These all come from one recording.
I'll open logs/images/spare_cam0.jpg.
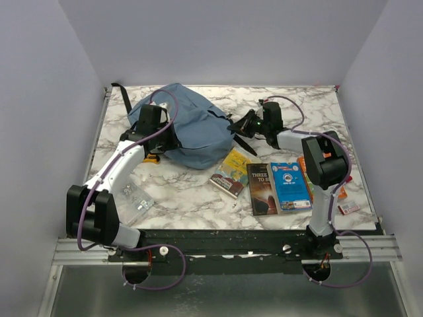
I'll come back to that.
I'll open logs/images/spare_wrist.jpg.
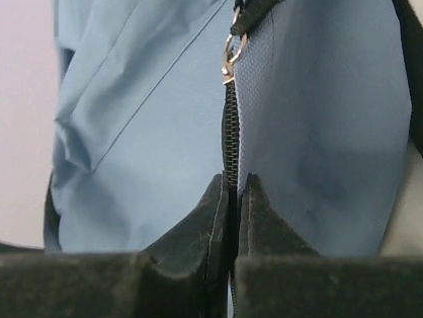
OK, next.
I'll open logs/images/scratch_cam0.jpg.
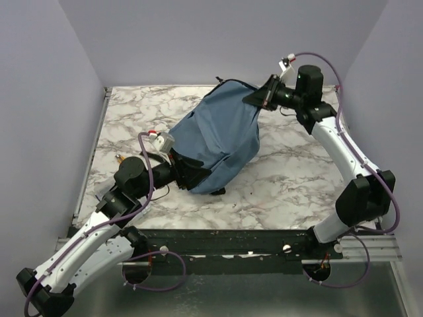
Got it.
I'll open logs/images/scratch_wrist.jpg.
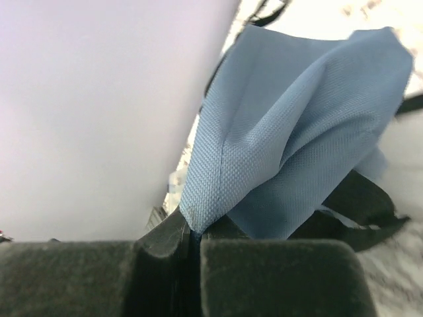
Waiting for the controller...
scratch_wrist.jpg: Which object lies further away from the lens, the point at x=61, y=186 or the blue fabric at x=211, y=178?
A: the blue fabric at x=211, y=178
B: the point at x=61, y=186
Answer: B
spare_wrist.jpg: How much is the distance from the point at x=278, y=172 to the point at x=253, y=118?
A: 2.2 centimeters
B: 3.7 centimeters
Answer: B
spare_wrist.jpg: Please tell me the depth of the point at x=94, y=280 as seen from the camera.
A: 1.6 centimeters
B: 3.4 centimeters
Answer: B
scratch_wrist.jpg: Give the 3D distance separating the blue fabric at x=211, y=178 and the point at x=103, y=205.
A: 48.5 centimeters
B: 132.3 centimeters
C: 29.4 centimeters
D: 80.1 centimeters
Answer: D
